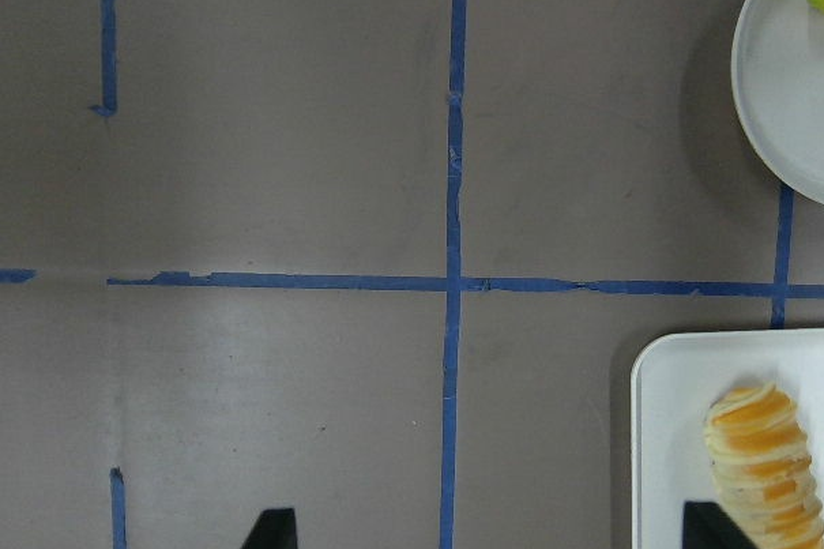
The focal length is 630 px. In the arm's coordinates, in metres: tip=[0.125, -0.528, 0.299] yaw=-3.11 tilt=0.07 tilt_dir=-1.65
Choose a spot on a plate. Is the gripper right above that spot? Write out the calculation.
Plate: pixel (685, 371)
Where the gripper would land: (453, 352)
Error right in the picture ≈ 0.170 m
Error up in the picture ≈ -0.018 m
Picture right, in the arm's axes = (cos(yaw), sin(yaw)) = (cos(-3.11), sin(-3.11)) = (-1.000, -0.032)
Picture up, in the arm's axes = (-sin(yaw), cos(yaw)) = (0.032, -1.000)
Move = error right * picture right + error up * picture up = 0.170 * (-1.000, -0.032) + (-0.018) * (0.032, -1.000) = (-0.171, 0.013) m
Goal = tip + move = (0.125, -0.528) + (-0.171, 0.013) = (-0.046, -0.515) m
Length of the move = sqrt((-0.171)^2 + 0.013^2) = 0.171 m
Lined up (within 0.02 m)? 0.171 >= 0.02, so no
